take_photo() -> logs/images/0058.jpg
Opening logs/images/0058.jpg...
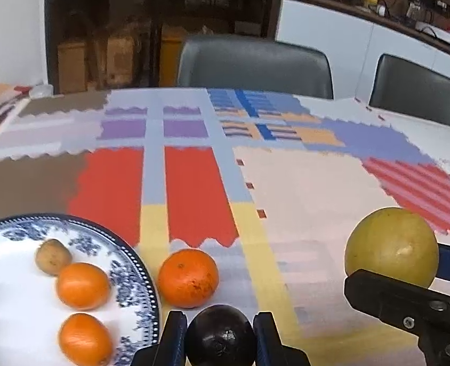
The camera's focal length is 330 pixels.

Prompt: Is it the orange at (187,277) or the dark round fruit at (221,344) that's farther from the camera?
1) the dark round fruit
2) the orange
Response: 2) the orange

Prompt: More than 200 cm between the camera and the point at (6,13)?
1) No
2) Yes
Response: 1) No

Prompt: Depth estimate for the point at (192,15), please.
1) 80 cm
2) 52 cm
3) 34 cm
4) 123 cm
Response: 4) 123 cm

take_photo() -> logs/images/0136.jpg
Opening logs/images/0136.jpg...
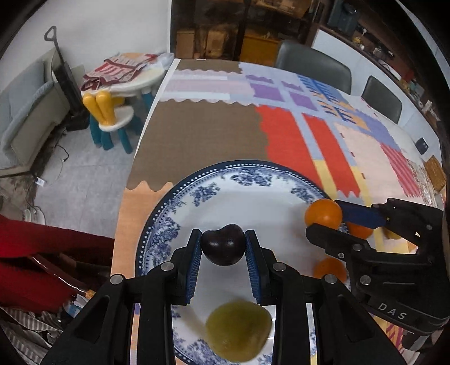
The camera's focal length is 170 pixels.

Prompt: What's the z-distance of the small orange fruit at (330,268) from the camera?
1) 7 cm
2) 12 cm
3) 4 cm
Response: 2) 12 cm

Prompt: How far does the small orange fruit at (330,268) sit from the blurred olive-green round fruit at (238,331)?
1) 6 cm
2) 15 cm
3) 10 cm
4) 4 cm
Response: 3) 10 cm

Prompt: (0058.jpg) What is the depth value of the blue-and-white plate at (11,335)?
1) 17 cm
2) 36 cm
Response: 1) 17 cm

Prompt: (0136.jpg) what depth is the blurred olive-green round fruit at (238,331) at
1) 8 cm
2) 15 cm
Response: 1) 8 cm

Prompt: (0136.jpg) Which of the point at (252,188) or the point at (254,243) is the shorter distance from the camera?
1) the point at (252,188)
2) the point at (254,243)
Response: 2) the point at (254,243)

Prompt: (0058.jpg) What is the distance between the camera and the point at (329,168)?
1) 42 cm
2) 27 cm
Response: 1) 42 cm

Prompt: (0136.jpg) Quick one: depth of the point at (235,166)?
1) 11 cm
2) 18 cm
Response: 2) 18 cm

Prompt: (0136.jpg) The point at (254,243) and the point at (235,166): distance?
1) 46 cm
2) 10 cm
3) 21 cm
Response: 2) 10 cm

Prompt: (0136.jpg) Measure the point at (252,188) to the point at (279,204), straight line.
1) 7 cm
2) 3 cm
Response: 2) 3 cm

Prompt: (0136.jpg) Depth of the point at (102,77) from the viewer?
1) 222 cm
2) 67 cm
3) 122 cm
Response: 2) 67 cm

